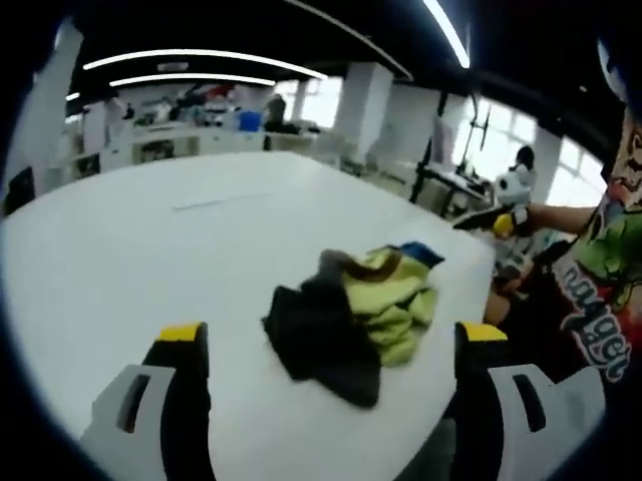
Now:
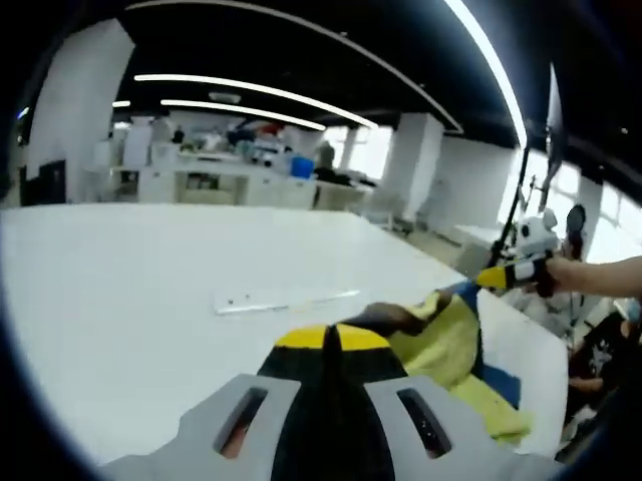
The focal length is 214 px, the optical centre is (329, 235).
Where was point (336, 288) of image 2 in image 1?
[259, 190]
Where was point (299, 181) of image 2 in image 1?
[248, 135]
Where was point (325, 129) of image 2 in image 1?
[275, 84]
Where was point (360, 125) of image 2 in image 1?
[310, 78]
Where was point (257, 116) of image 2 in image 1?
[206, 80]
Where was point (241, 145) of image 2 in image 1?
[191, 111]
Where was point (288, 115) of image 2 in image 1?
[237, 75]
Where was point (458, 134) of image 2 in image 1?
[409, 82]
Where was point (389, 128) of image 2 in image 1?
[339, 79]
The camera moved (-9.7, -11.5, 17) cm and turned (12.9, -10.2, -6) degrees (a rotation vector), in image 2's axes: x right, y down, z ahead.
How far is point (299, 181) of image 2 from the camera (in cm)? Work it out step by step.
Match in image 1: (248, 135)
Lens distortion: too large to triangulate
Depth ≈ 223.3 cm
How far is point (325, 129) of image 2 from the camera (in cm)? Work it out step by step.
Match in image 1: (275, 84)
Lens distortion: too large to triangulate
Depth ≈ 588.6 cm
